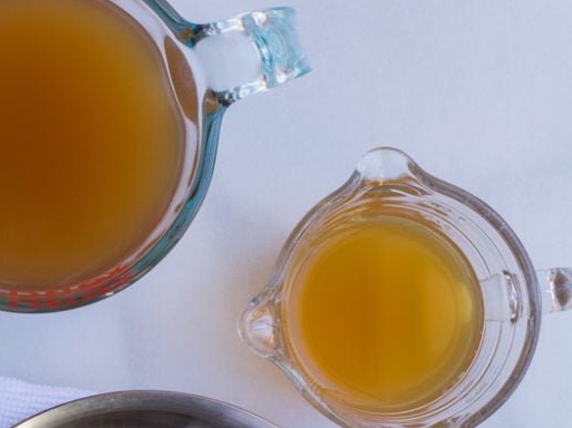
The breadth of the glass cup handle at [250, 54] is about 2.7 centimetres.
